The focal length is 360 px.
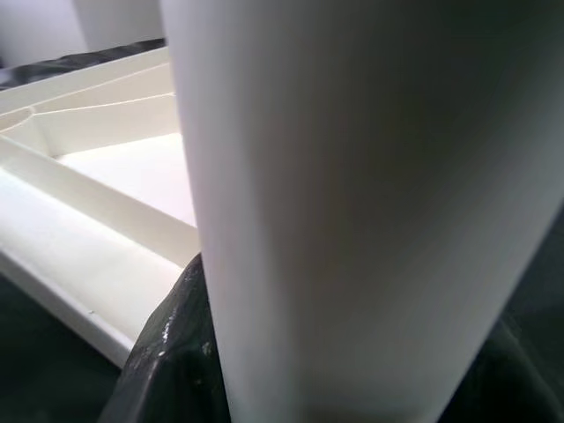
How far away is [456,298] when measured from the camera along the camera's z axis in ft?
0.200

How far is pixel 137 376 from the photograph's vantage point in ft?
0.183

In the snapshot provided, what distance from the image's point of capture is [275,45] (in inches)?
1.75

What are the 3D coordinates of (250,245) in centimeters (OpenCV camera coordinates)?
(-0.5, 0.6, 5.8)

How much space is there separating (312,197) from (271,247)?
0.011m

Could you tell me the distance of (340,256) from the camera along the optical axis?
54 mm

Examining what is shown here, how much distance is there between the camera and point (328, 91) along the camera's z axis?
0.044 metres

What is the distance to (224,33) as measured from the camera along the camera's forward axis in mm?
48

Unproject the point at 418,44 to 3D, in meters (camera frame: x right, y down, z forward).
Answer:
(0.016, -0.019, 0.041)

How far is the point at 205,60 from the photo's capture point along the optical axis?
5.2 cm

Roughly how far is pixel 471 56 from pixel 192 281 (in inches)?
2.28

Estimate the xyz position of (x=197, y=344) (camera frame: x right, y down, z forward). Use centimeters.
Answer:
(-1.4, 2.3, 5.9)

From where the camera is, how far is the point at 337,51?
1.65 inches

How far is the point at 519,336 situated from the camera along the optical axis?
0.063 metres

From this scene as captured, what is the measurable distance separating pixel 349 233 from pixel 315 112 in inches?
0.72

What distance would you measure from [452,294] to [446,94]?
3.4cm

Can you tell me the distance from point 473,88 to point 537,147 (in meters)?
0.019
